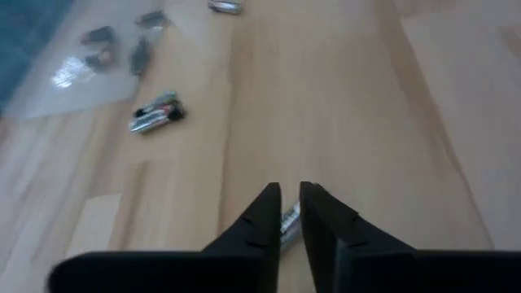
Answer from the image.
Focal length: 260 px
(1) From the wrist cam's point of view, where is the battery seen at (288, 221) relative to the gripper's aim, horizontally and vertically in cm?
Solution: Right: 0 centimetres, down: 3 centimetres.
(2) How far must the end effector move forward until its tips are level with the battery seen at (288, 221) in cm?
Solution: 3 centimetres.
